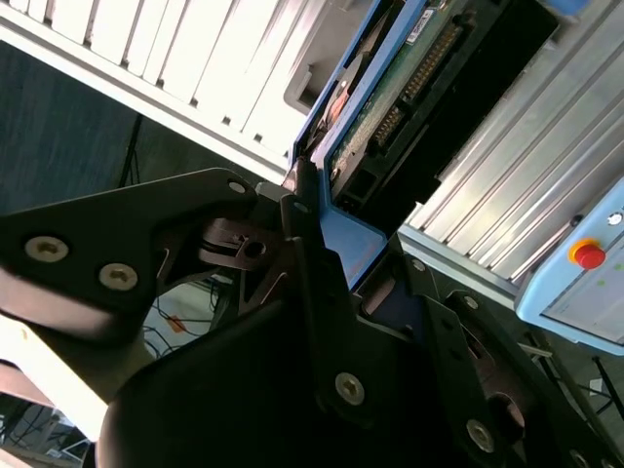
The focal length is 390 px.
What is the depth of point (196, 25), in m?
0.387
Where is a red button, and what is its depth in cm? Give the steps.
Position in the image: (590, 255)
Endpoints: (580, 265), (599, 247)
Size in pixels = √((599 − 580)² + (265 − 247)²) = 26 px
Actual size ≈ 2.9 cm
Distance = focal length × actual size / size in pixels = 390 × 2.9 / 26 = 43.5 cm
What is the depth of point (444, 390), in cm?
7.6
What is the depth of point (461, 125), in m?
0.115
